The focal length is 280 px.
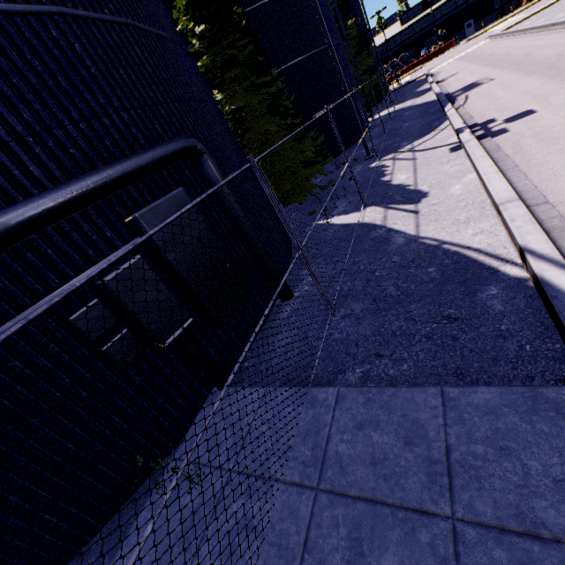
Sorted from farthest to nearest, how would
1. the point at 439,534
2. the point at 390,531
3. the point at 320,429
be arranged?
the point at 320,429, the point at 390,531, the point at 439,534

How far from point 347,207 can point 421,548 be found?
9.22 m

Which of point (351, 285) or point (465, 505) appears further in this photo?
point (351, 285)

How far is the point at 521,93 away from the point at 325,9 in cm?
1422

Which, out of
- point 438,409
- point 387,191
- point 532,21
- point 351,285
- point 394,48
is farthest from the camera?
point 394,48

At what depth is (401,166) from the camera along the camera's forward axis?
11500 millimetres

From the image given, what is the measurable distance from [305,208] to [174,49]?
7.45 meters

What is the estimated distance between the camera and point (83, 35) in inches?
167

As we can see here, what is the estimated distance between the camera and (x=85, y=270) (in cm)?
389

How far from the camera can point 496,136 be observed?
8.97m

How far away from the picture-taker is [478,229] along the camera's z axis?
591 cm

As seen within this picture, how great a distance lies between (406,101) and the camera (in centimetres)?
2611

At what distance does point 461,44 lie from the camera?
51.2 metres

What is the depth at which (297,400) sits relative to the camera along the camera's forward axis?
404 centimetres

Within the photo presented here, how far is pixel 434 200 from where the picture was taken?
26.0ft

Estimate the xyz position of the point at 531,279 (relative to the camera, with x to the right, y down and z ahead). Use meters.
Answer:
(3.62, -0.04, 4.10)

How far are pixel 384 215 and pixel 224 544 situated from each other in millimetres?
7887

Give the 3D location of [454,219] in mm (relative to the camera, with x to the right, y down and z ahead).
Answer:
(4069, -1496, 6695)

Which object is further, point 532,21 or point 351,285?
point 532,21

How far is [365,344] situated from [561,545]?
2.73m

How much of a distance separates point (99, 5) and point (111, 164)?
306cm

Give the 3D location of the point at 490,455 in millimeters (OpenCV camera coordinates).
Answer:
(1836, 1532, 2494)
